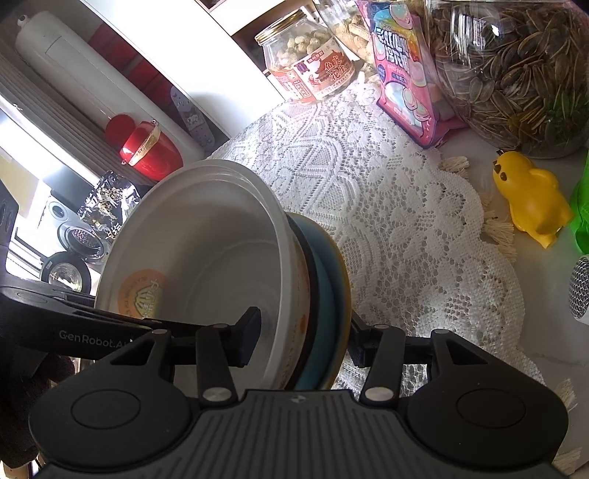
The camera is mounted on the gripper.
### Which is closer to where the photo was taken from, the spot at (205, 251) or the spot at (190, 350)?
The spot at (190, 350).

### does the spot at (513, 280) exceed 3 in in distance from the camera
Yes.

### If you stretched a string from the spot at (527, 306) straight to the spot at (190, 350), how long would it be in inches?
6.9 in.

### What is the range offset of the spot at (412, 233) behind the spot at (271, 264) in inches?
1.7 in.

